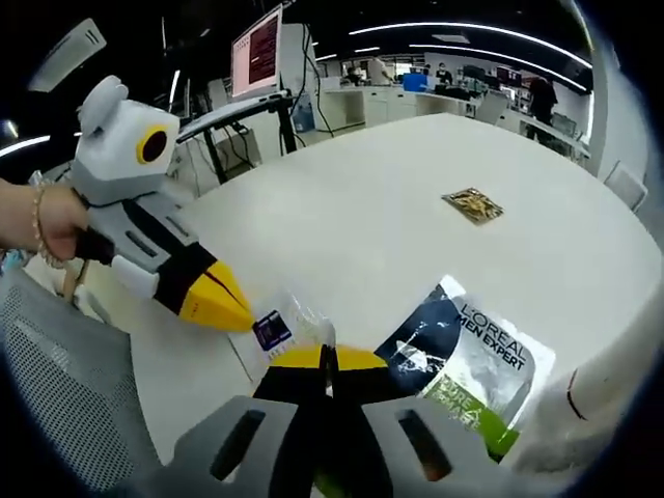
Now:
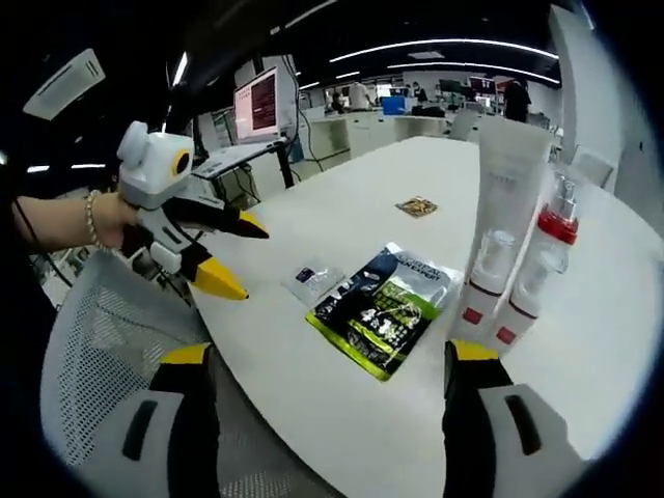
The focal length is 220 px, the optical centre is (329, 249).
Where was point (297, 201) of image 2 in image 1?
[296, 174]
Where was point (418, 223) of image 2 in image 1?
[480, 234]
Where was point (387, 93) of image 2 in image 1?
[407, 72]
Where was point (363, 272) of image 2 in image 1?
[396, 342]
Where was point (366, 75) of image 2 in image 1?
[386, 52]
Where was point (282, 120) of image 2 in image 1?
[286, 74]
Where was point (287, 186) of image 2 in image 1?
[288, 151]
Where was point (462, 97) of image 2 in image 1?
[484, 85]
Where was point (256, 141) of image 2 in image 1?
[252, 96]
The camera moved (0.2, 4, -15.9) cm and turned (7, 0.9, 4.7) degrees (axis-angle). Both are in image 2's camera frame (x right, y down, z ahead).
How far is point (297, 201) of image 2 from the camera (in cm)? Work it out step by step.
Same point in image 1: (296, 174)
Lens distortion: small
With the camera's turn undone = (296, 174) rotated by (-7, -0.9, -4.7) degrees = (289, 206)
Disparity in x = 289 − 297 = -8 px, too small to triangulate
Estimated depth ≈ 51.2 cm
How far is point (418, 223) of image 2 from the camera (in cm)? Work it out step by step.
Same point in image 1: (480, 234)
Lens distortion: too large to triangulate
Estimated depth ≈ 34.4 cm
